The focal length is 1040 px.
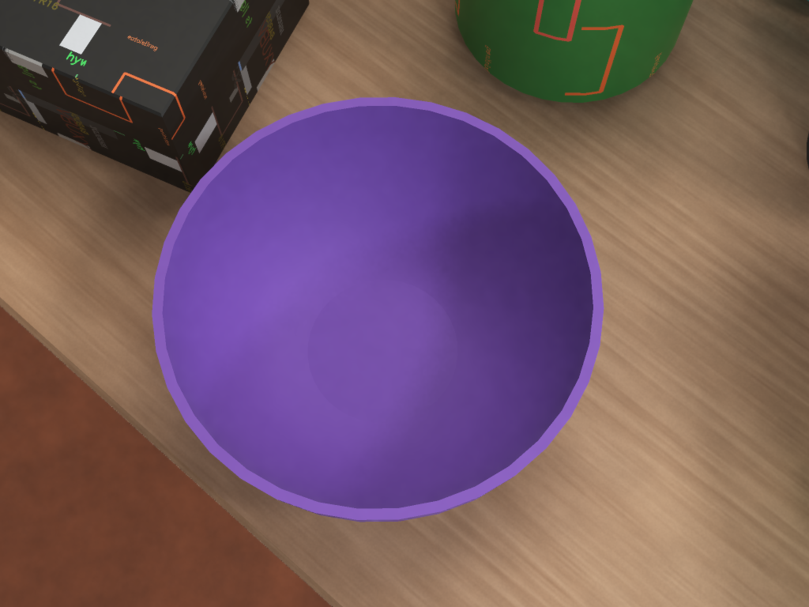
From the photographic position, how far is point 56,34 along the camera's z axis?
1.096 ft

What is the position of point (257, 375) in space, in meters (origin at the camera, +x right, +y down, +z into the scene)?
(-0.048, 0.023, 0.340)

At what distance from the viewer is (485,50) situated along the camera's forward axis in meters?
0.377

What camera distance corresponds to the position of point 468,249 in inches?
13.92

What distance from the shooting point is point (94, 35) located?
0.334m

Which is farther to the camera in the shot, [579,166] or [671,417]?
[579,166]

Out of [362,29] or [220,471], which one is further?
[362,29]

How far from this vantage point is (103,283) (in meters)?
0.365

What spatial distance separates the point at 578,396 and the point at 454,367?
0.220 feet

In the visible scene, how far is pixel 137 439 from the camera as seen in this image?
4.177 feet

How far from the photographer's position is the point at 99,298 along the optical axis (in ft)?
1.190

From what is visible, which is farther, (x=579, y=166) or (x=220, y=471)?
(x=579, y=166)

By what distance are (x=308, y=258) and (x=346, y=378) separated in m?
0.044

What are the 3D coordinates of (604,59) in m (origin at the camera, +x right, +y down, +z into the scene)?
(0.068, -0.083, 0.356)

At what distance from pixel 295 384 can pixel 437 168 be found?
0.085 meters

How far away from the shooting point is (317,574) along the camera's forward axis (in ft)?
1.083

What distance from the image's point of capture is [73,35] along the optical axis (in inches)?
13.14

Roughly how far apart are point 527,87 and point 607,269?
2.86 inches

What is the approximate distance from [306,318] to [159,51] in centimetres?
9.9

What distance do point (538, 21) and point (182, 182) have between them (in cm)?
13.5

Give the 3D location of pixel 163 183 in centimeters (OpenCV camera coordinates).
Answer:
(-8.7, -4.3, 37.8)
